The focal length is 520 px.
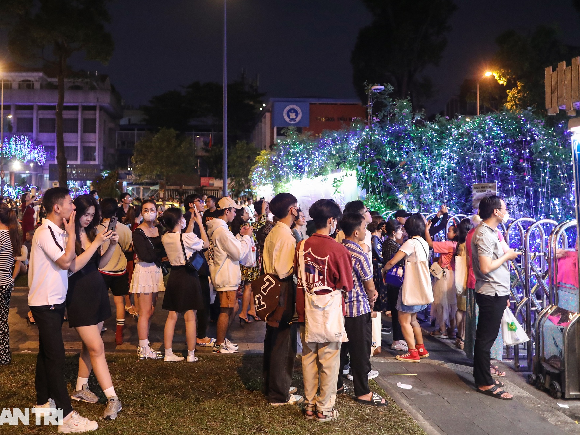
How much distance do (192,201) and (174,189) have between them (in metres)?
45.6

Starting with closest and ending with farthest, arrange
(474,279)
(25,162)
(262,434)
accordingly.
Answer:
(262,434), (474,279), (25,162)

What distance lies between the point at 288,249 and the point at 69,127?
207 feet

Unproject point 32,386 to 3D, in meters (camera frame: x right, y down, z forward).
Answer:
(-2.53, 1.66, 5.14)

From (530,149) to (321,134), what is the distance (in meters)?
8.95

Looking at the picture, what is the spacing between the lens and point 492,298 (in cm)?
509

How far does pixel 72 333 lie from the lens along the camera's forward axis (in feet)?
24.2

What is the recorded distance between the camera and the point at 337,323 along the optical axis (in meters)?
4.31

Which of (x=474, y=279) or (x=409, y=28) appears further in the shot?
(x=409, y=28)

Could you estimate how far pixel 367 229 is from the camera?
696 cm

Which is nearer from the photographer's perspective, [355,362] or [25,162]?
[355,362]

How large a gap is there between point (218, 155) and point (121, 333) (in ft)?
157

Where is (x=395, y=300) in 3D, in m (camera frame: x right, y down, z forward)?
(1.38, 1.09, 6.88)

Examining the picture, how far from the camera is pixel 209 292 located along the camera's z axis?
6878 millimetres

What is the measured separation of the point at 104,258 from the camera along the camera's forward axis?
4.69 m

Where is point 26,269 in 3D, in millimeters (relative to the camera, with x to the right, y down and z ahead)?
(-3923, 770, 7778)

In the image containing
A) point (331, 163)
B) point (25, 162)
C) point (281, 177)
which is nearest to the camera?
point (331, 163)

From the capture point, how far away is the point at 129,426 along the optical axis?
427cm

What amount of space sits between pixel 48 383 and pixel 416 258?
4.06 metres

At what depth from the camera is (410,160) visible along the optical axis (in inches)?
568

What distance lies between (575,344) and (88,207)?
472 cm

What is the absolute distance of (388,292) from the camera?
22.9ft
